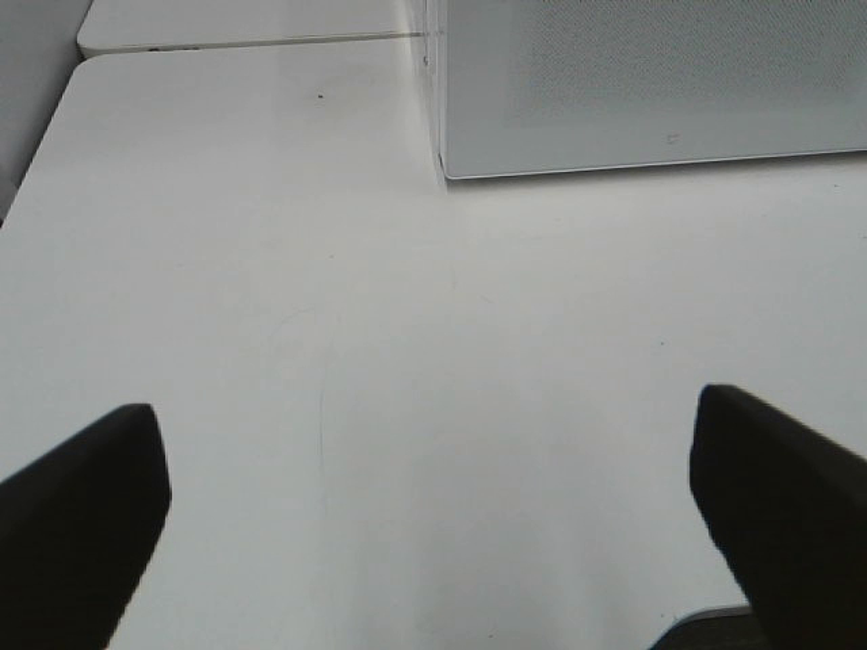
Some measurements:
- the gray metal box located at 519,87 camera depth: 18.6 in
